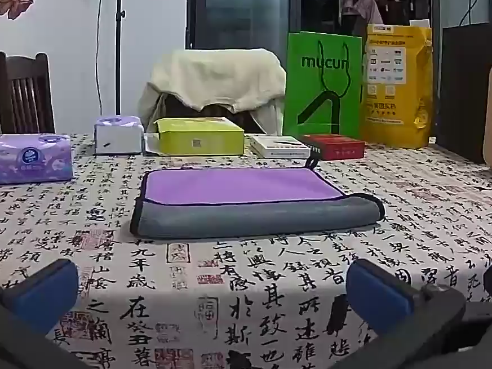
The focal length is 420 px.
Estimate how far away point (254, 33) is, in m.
2.549
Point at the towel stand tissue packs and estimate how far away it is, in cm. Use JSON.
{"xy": [29, 158], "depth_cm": 62.0}
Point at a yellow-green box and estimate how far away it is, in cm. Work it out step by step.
Position in the image: (199, 135)
Opposite edges: (158, 137), (245, 136)
Size in pixels = sqrt((245 - 158)^2 + (137 - 136)^2) = 87 px
Actual size: about 17.9 cm
Distance from the camera = focal length * actual size / size in pixels = 420 * 17.9 / 87 = 86.4 cm
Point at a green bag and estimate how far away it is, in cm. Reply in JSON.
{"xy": [322, 94], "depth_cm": 99.8}
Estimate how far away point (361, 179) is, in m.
0.703
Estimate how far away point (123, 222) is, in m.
0.494
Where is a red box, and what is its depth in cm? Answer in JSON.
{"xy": [335, 146], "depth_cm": 85.0}
